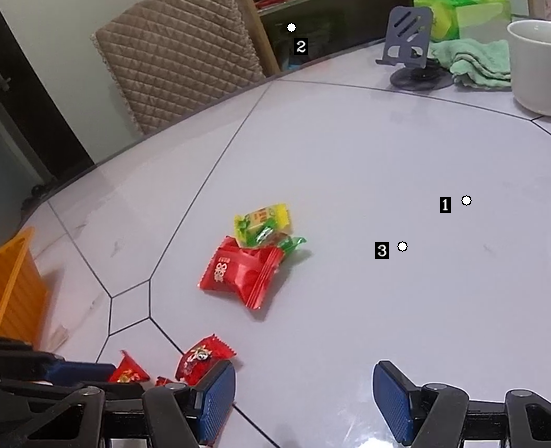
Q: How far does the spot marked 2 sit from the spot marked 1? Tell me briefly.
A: approx 1.210 m
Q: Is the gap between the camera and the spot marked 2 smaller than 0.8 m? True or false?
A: False.
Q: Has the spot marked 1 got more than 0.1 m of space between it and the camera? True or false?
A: True.
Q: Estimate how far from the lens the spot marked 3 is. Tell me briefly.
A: That's 0.267 m.
